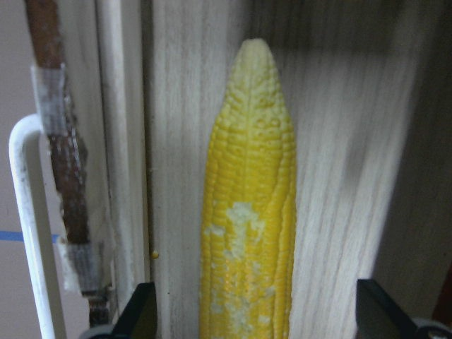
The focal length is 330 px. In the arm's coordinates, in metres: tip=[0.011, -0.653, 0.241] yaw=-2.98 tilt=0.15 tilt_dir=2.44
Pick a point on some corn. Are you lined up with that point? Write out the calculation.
Corn: pixel (248, 208)
Where the gripper would land: (253, 288)
Gap right in the image ≈ -0.002 m
Gap up in the image ≈ 0.040 m
Image right, in the arm's axes = (cos(yaw), sin(yaw)) = (cos(-2.98), sin(-2.98)) = (-0.987, -0.161)
Image up, in the arm's axes = (-sin(yaw), cos(yaw)) = (0.161, -0.987)
Move = gap right × image right + gap up × image up = -0.002 × (-0.987, -0.161) + 0.040 × (0.161, -0.987) = (0.008, -0.039) m
Goal = tip + move = (0.011, -0.653) + (0.008, -0.039) = (0.019, -0.692) m
Length of the move = √(0.008² + (-0.039)²) = 0.040 m
Lined up (within 0.02 m)? 0.040 ≥ 0.02, so no
